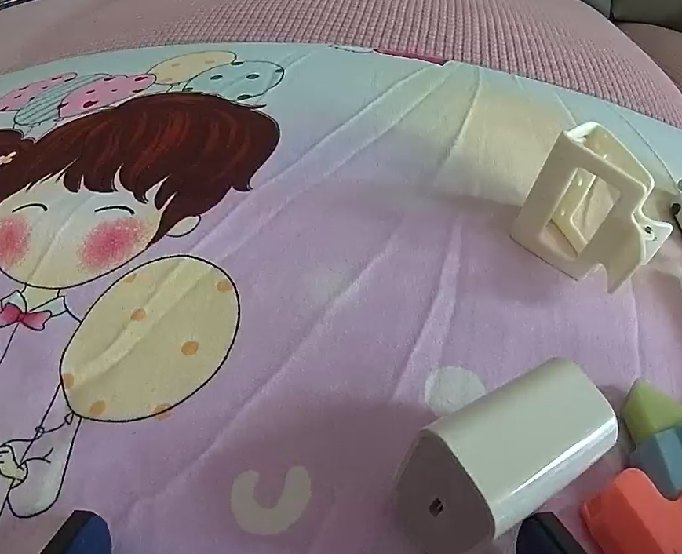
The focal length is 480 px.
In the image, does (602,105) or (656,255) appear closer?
(656,255)

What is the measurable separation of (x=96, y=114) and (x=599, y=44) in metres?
0.460

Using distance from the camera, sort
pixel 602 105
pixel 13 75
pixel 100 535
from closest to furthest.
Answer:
pixel 100 535, pixel 602 105, pixel 13 75

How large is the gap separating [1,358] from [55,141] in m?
0.140

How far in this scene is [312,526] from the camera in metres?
0.108

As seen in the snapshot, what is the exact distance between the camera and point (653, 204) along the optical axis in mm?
206

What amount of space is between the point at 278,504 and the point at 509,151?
0.190 meters

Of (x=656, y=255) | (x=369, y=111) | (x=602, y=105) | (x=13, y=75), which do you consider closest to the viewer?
(x=656, y=255)

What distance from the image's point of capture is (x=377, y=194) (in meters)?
0.191

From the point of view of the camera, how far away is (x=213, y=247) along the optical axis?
17.1 centimetres

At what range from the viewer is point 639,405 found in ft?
0.412

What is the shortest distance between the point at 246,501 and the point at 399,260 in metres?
0.095

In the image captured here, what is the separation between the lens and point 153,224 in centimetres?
18.0

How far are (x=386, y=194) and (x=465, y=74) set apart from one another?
15.0cm

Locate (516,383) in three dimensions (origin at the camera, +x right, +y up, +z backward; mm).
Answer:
(38, -21, -97)

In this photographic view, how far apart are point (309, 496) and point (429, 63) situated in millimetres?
278

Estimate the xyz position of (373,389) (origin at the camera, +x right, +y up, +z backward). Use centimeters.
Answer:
(1.0, -3.2, -13.5)

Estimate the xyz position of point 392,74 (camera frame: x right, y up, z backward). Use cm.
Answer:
(3.2, 12.4, -27.4)

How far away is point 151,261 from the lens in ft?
0.551

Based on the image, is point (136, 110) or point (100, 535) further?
point (136, 110)

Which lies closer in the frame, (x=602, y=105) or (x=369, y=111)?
(x=369, y=111)

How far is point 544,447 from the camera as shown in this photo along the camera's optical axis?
0.281ft

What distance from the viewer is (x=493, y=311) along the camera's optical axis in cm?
15.5
